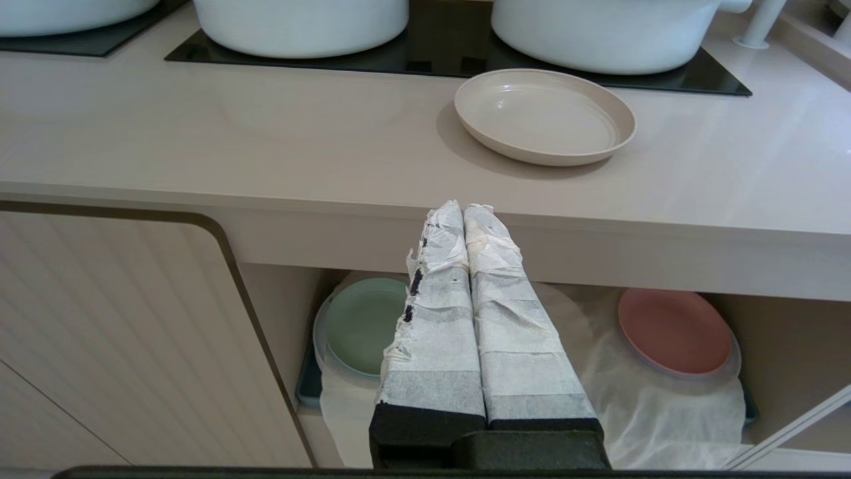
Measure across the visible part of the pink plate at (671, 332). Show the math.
Physical span ≈ 19.8 cm
Edges: (620, 329), (734, 336)
Apparent span = √((734 - 620)² + (336 - 329)²) = 114 px
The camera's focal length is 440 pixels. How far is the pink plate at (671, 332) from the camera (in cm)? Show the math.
Depth = focal length × physical span / apparent span = 440 × 19.8 / 114 = 76.4 cm
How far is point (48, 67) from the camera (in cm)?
55.4
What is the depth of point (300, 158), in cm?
43.1
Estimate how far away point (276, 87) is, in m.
0.535
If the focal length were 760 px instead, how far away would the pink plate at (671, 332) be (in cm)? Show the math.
Depth = focal length × physical span / apparent span = 760 × 19.8 / 114 = 132.0 cm
